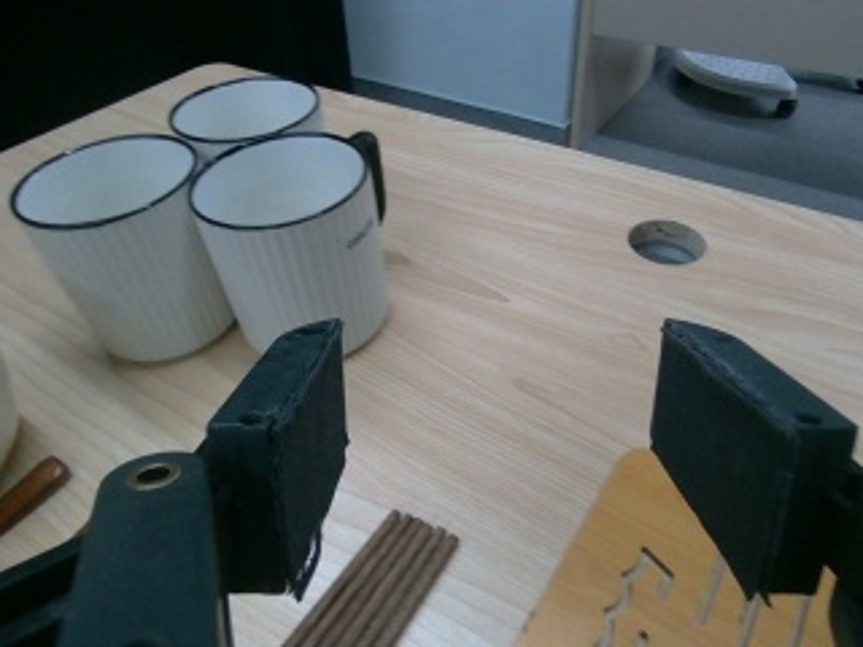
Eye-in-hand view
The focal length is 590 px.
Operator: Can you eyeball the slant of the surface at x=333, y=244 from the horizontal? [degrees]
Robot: 88
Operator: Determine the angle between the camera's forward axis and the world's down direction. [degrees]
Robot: 46
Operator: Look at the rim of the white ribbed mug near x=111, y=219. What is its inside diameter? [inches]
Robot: 3.2
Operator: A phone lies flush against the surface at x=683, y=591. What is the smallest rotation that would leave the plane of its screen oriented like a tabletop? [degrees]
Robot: 2
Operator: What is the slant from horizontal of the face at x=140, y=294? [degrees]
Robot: 88
